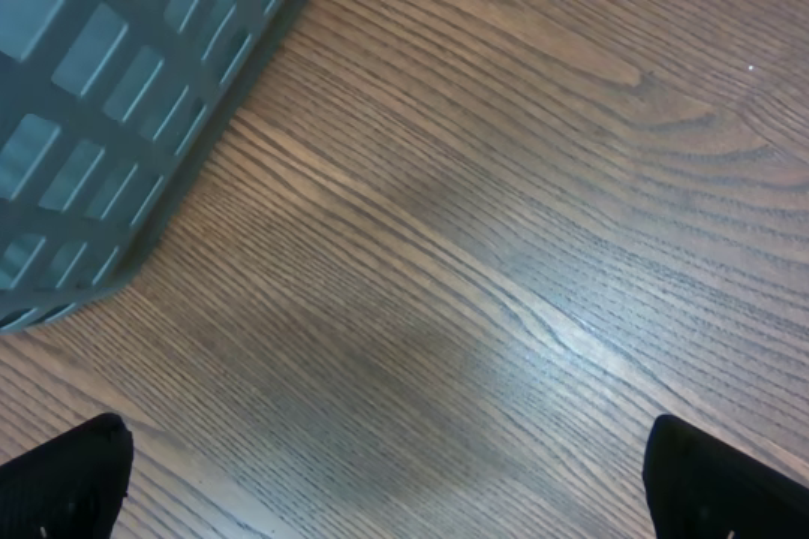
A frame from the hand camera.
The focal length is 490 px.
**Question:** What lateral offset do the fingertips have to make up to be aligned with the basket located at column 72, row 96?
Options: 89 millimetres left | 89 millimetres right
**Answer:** 89 millimetres left

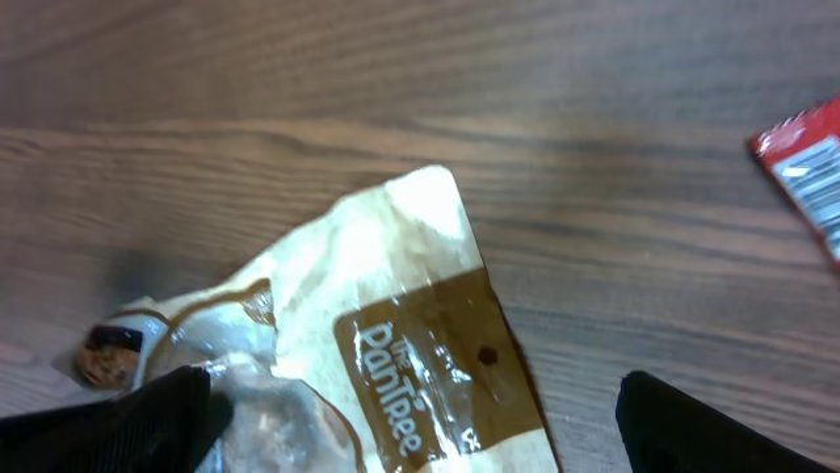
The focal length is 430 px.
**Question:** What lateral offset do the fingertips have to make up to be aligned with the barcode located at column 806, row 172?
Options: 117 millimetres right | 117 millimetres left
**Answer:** 117 millimetres right

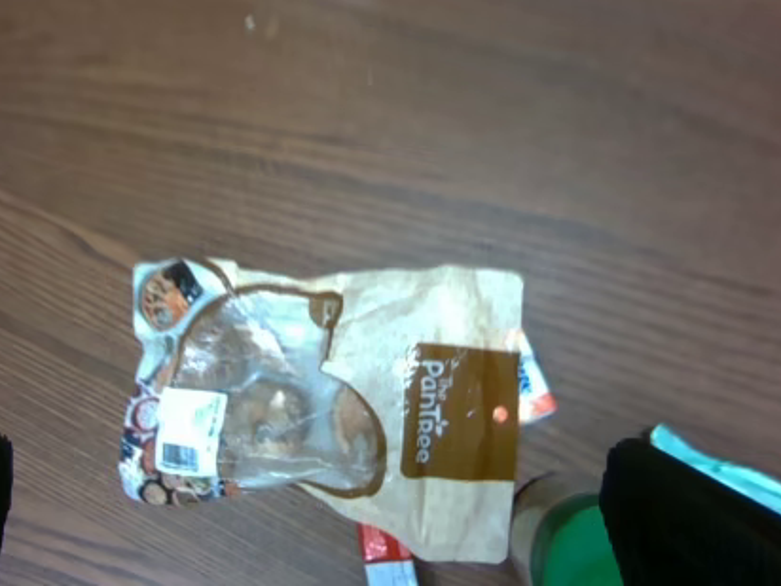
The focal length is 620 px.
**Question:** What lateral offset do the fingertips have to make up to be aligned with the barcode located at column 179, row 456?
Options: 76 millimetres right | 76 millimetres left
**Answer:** 76 millimetres left

